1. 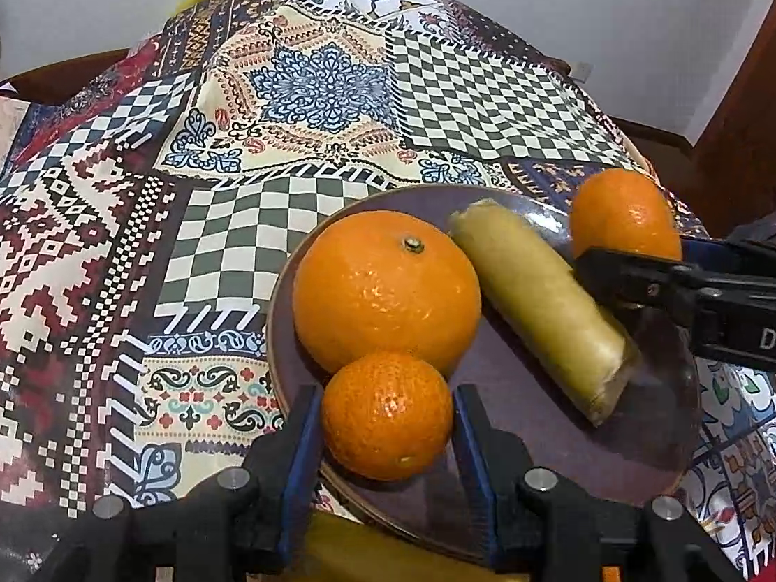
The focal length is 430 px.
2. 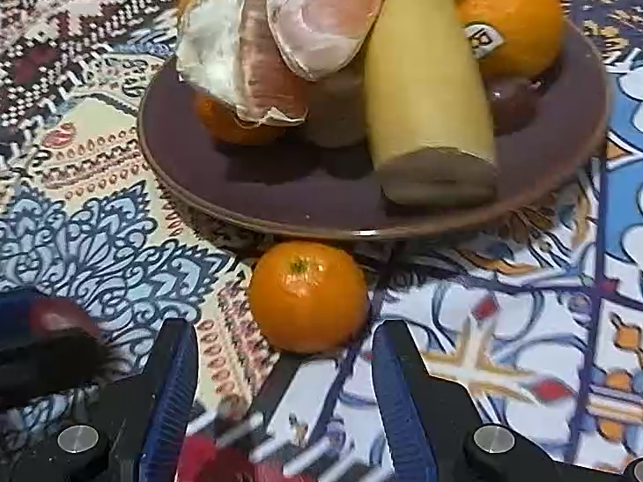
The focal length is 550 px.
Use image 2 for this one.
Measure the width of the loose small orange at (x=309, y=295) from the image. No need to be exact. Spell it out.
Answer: Thirty-four millimetres.
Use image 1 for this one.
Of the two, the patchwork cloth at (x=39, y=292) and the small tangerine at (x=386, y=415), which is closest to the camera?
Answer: The small tangerine.
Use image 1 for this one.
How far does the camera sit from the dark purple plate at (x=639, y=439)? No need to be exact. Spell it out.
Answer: One hundred forty-nine millimetres.
